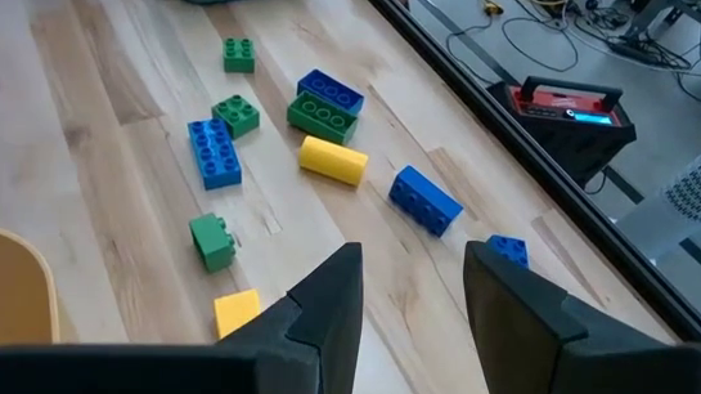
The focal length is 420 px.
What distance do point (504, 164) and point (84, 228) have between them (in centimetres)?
40.3

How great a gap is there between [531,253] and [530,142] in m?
0.137

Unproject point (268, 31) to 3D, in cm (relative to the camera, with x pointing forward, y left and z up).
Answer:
(51.3, 10.0, 20.3)

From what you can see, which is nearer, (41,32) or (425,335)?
(425,335)

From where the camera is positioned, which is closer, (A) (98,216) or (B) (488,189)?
(A) (98,216)

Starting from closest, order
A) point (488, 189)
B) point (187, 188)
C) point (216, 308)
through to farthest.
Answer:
point (216, 308) → point (187, 188) → point (488, 189)

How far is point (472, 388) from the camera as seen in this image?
12.26 inches

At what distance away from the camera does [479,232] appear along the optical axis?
39.6 centimetres

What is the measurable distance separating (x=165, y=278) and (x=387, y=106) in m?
0.290

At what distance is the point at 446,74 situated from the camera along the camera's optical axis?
1.692 ft

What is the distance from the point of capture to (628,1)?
296.0 centimetres

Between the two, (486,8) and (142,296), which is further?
(486,8)

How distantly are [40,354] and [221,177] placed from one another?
338mm

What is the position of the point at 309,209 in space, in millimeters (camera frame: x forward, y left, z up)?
(377, 36, -11)

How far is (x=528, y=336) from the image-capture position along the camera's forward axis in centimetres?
6.8

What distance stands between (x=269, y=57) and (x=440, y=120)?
0.212m

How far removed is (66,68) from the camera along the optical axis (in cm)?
42.2

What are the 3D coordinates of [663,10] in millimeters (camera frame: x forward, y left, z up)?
(2808, -2224, 1322)

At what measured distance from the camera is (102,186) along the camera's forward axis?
35.5 centimetres

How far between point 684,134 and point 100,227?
2.785 metres

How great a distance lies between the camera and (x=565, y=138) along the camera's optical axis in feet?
4.410

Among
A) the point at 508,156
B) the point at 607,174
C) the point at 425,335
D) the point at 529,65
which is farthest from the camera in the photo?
the point at 529,65

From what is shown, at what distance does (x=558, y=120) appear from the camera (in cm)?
127.9
